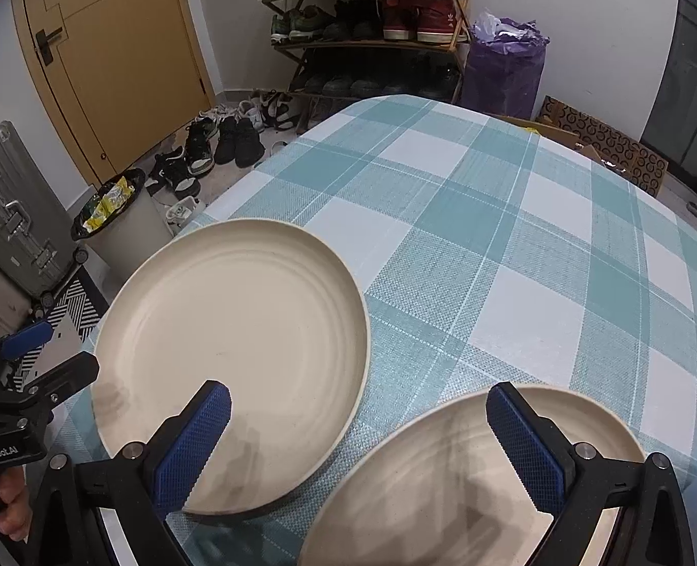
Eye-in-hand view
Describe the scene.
Two empty beige plates sit on a table covered with a cloth, with dark gripper jaws with blue pads reaching in from the bottom edge. Behind the table are a wooden door, a rack of shoes and more shoes on the floor. A bin and a grey case stand to the left.

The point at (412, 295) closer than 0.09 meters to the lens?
no

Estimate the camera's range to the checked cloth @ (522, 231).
about 0.229 meters

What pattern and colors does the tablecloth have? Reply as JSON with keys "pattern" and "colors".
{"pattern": "checked", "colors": ["teal", "white"]}

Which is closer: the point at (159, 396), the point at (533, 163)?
the point at (159, 396)

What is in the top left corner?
It is a yellow-brown door with a dark handle.

